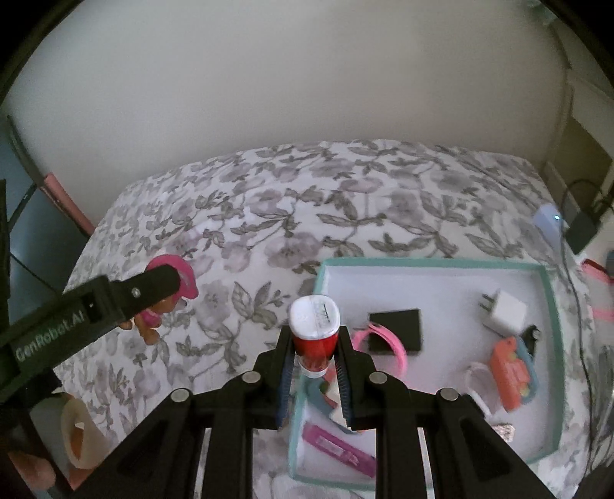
Input: Estimate how far from the lens the spot at pixel (404,161) is. Use centimetres. A rough figure will do.
Output: 37
Input: What is the distance between the camera and the spot at pixel (220,151), in centimetres? A rough figure will do.
Output: 54
Input: Looking at this photo, what's the depth of the spot at pixel (409,223), in centimetres? A rough figure will do.
Output: 29
Input: Please tell me the depth of the spot at pixel (306,344) as seen from the camera. Use centimetres. A rough figure will do.
Output: 9
Input: Work out how far the spot at pixel (108,251) is from the camera's viewpoint. Use centimetres. A rough figure will do.
Output: 46
Input: 20 centimetres — is the spot at pixel (324,157) closer than that to the camera?
Output: no
